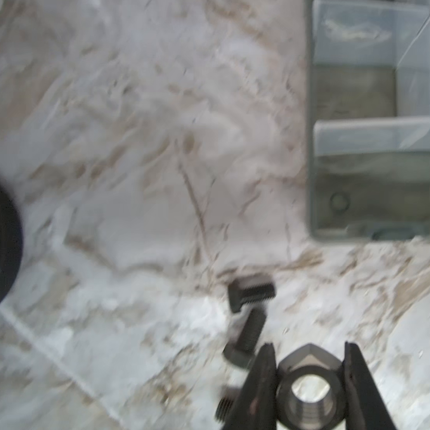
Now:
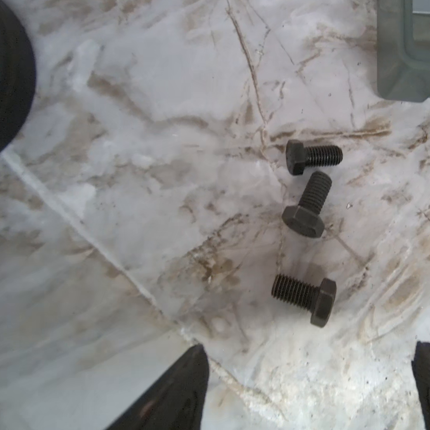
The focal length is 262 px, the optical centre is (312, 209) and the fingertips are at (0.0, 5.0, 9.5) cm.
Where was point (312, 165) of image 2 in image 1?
[248, 302]
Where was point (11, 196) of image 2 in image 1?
[7, 342]
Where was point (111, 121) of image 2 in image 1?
[84, 272]
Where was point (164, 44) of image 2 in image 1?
[125, 201]
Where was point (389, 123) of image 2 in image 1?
[321, 253]
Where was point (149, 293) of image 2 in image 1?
[118, 415]
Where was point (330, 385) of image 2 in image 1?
out of view
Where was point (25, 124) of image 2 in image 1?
[15, 281]
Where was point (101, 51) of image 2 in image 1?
[74, 213]
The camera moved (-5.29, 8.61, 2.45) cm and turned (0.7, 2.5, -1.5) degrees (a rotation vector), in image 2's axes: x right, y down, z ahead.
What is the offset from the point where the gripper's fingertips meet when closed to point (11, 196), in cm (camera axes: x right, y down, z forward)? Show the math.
In image 1: (7, 342)
Lens distortion: small
Without the rotation = (7, 342) rotated by (-0.7, -2.5, 1.5) degrees = (-27, 345)
Parallax in y = 345 - 196 = 149 px
Pixels from centre = 345 - 209 = 136 px
Depth = (focal length * move down - pixels from centre * move ahead) / parallax = (262 * 8.61 - 136 * 2.45) / 149 = (2255.82 - 333.2) / 149 = 1922.62 / 149 = 12.9 cm
Right of the camera = (x - centre x) * depth / focal length = (11 - 312) * 12.9 / 262 = -14.8 cm
Down from the camera = (y - centre y) * depth / focal length = (196 - 209) * 12.9 / 262 = -0.6 cm
Offset = (right, down, depth) - fingertips = (-14.8, -0.6, 12.9) - (0.0, 5.0, 9.5) = (-14.8, -5.6, 3.4) cm
If I closed now, would that point be between the fingertips? no
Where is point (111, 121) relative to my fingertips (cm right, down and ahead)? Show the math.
In image 1: (84, 272)
Lens distortion: small
Without the rotation = (84, 272) rotated by (-0.7, -2.5, 1.5) degrees = (61, 272)
Parallax in y = 272 - 121 = 151 px
Pixels from centre = 272 - 209 = 63 px
Depth = (focal length * move down - pixels from centre * move ahead) / parallax = (262 * 8.61 - 63 * 2.45) / 151 = (2255.82 - 154.35) / 151 = 2101.47 / 151 = 13.9 cm
Right of the camera: about -10.7 cm
Down from the camera: about -4.4 cm
Offset = (right, down, depth) - fingertips = (-10.7, -4.4, 13.9) - (0.0, 5.0, 9.5) = (-10.7, -9.4, 4.4) cm
If I closed now, would that point be between the fingertips? no
